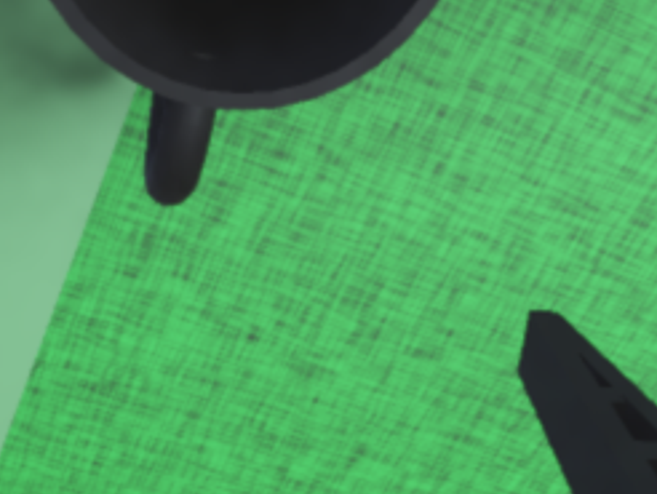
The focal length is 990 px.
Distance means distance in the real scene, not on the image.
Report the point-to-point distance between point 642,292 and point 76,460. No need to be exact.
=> Roughly 8 inches
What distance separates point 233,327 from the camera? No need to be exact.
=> Roughly 12 inches
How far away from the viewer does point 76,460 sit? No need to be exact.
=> Roughly 13 inches
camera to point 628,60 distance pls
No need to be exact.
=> Roughly 11 inches
